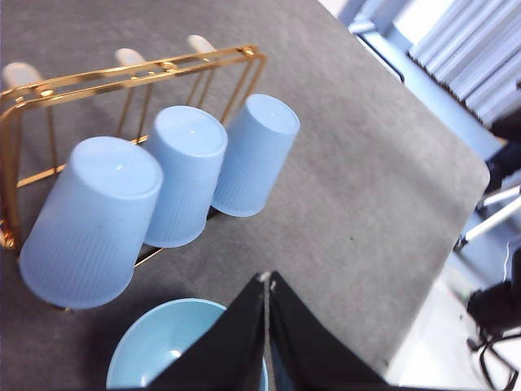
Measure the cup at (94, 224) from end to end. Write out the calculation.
True span ≈ 12.9 cm
Edges: (55, 304), (135, 145)
Apparent span = √((135 − 55)² + (304 − 145)²) = 178 px
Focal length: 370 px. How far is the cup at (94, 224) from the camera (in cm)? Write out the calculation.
Depth = focal length × true span ÷ apparent span = 370 × 12.9 ÷ 178 = 26.8 cm
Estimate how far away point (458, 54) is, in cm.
285.1
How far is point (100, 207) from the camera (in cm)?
22.7
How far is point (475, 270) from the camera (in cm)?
184.8
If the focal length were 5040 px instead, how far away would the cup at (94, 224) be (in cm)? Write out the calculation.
Depth = focal length × true span ÷ apparent span = 5040 × 12.9 ÷ 178 = 365.3 cm
